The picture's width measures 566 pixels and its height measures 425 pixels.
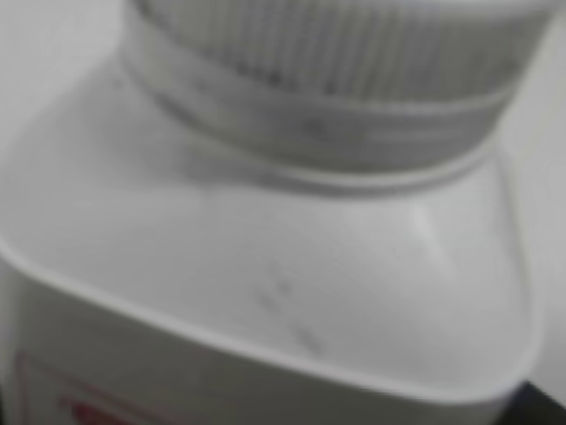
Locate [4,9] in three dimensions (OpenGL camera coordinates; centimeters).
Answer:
(-11.5, 8.4, -26.0)

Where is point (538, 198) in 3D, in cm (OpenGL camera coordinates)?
(9.3, 0.5, -24.3)

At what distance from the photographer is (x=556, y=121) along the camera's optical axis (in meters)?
0.292

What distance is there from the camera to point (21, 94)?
0.717 feet

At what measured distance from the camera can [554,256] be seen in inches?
8.49

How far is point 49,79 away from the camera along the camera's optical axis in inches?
9.04

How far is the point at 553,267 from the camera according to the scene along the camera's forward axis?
0.211m

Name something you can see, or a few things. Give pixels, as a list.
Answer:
- ribbed cap (342, 25)

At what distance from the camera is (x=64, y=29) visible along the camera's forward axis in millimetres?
256

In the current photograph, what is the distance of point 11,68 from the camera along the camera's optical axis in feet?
0.753

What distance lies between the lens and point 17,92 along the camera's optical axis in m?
0.219
